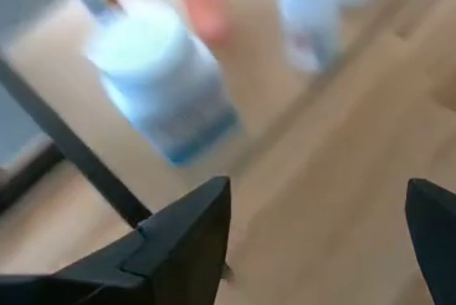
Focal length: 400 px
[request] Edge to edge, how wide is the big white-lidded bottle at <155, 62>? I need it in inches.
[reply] around 1.8 in
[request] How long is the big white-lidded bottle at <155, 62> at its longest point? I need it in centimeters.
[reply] around 8.0 cm
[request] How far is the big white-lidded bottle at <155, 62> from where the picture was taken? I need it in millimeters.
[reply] around 159 mm
